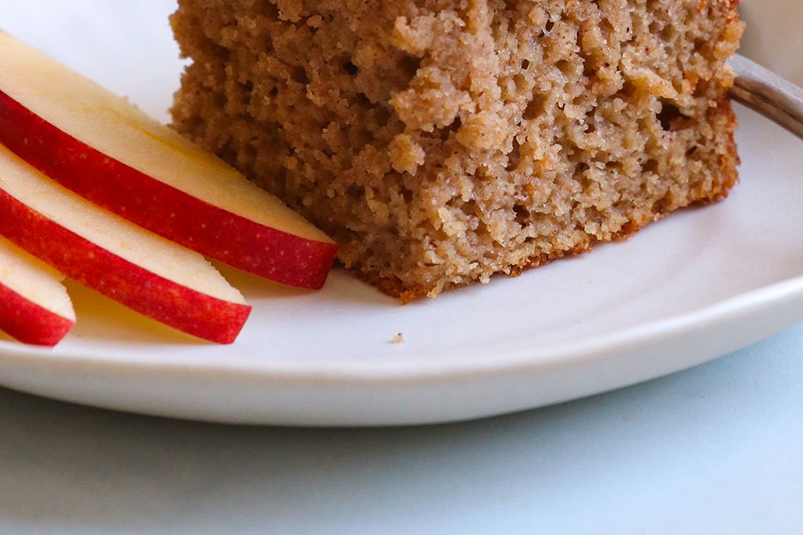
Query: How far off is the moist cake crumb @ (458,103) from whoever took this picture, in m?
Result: 0.335
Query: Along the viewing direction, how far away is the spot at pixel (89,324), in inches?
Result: 12.9
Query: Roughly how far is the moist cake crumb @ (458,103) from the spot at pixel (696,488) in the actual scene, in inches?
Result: 2.4
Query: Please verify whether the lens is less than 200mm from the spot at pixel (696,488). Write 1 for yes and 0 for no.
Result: 0
